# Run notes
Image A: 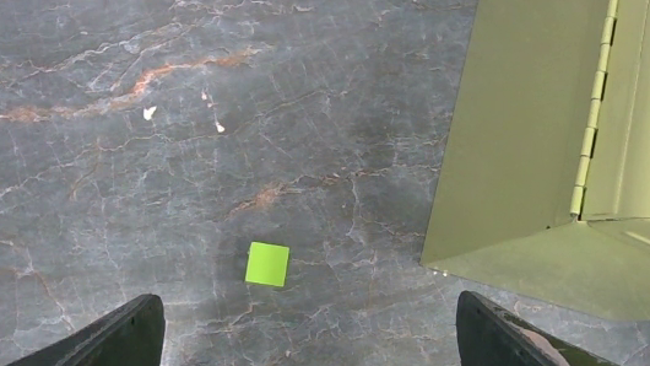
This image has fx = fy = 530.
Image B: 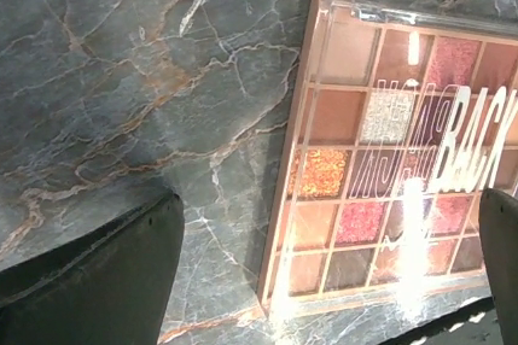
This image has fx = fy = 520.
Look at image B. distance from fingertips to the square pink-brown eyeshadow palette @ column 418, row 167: 2.0 in.
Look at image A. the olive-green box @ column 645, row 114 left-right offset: Right by 4.8 in.
